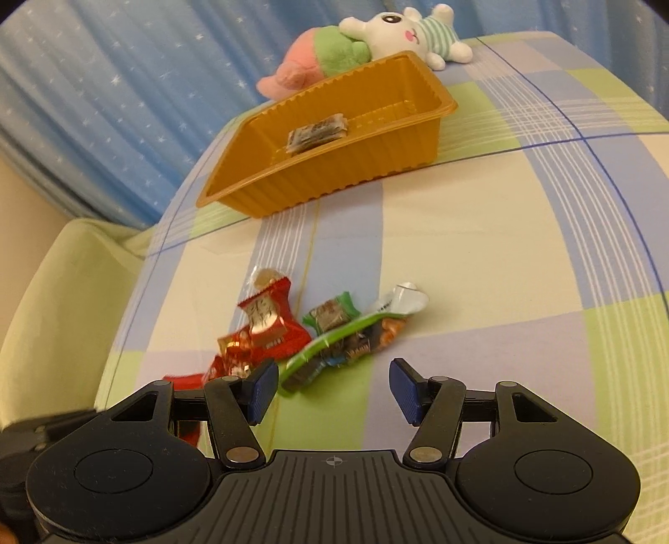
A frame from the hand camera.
lens-to-orange ribbed plastic tray located at column 334, row 175 distance (m)	0.290
the white rabbit plush located at column 414, row 31 camera distance (m)	0.340
the pink-and-green plush toy located at column 318, row 62 depth (m)	0.381
the surface at column 127, row 271 z-depth (m)	1.133
distance the surface at column 162, row 53 to the surface at column 127, row 271 (m)	0.908
